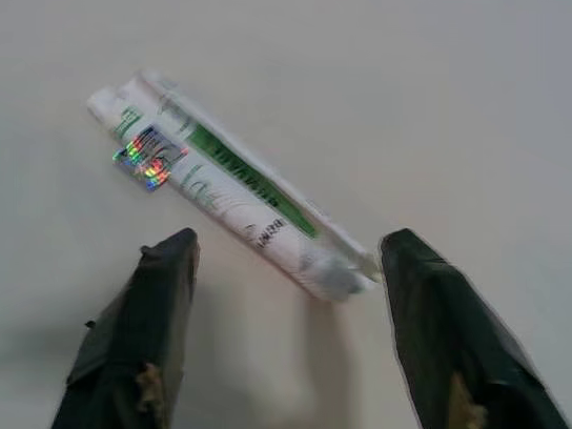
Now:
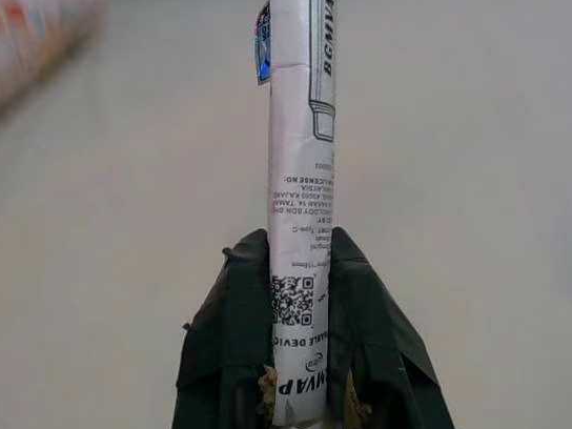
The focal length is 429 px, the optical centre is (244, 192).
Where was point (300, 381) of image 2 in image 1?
moved
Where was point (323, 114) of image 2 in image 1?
moved
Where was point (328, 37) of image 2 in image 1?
moved
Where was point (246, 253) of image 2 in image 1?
on the gripper
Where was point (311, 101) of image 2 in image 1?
moved
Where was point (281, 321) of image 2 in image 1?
moved
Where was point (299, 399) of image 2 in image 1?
moved
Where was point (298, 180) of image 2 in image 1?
moved
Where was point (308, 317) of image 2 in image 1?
moved
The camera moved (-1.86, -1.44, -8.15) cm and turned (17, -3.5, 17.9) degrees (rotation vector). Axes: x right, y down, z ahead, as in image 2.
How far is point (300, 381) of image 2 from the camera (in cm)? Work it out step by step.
Match in image 1: it moved, so can't triangulate
Depth by eye ≈ 7.4 cm
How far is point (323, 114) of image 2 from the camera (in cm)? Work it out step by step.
Match in image 1: it moved, so can't triangulate
Depth by eye ≈ 8.4 cm
